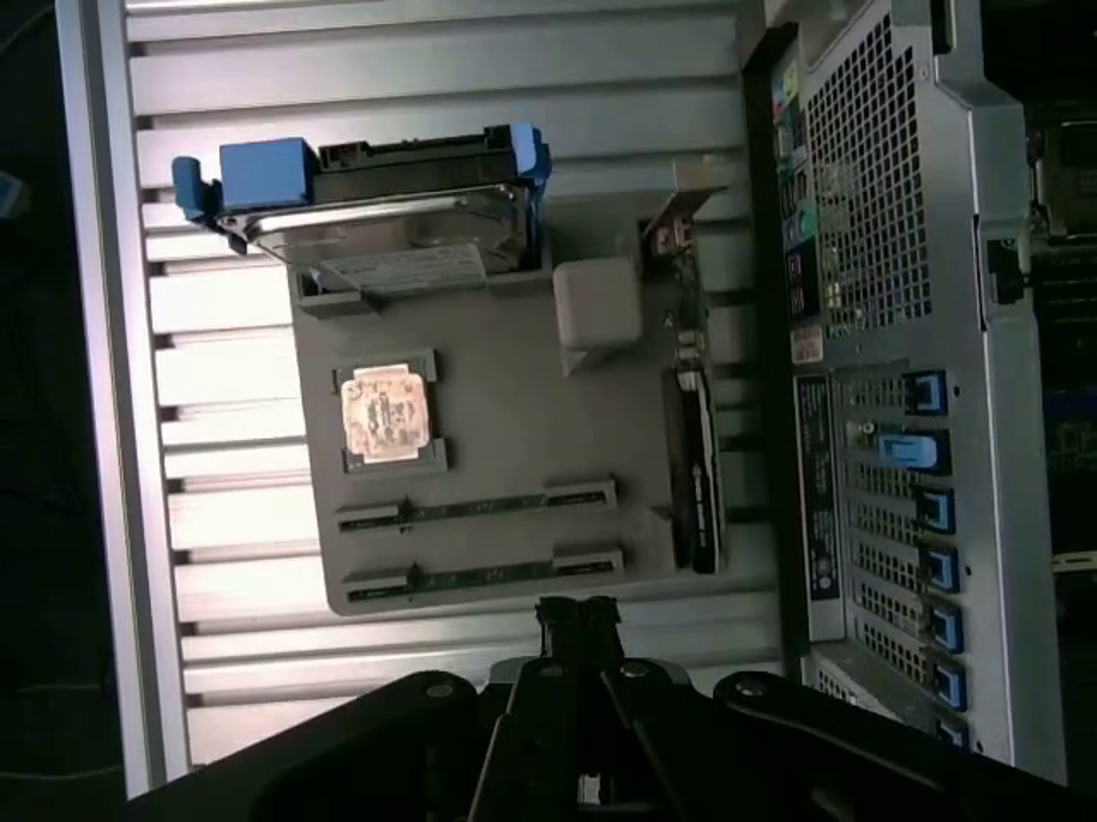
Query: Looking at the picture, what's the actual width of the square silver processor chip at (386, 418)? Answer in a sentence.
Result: The estimated width of the square silver processor chip at (386, 418) is 4.4cm.
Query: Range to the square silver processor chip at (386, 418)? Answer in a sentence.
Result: The square silver processor chip at (386, 418) appears at a camera distance of 34.5cm.
